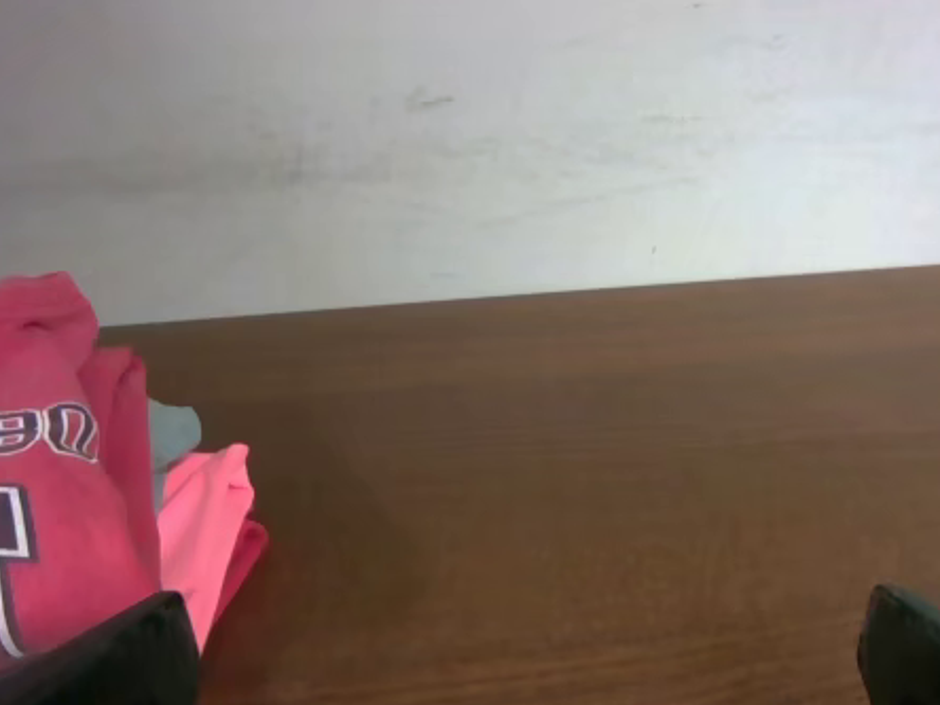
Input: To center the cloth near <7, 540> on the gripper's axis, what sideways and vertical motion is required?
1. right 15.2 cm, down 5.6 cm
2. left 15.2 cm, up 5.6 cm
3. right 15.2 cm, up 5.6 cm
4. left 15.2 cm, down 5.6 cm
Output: 4. left 15.2 cm, down 5.6 cm
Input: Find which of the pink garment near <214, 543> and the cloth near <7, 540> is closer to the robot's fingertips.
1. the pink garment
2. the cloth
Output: 2. the cloth
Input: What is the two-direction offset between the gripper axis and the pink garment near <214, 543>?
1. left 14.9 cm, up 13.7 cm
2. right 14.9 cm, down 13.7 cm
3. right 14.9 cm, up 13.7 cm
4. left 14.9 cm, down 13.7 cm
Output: 4. left 14.9 cm, down 13.7 cm
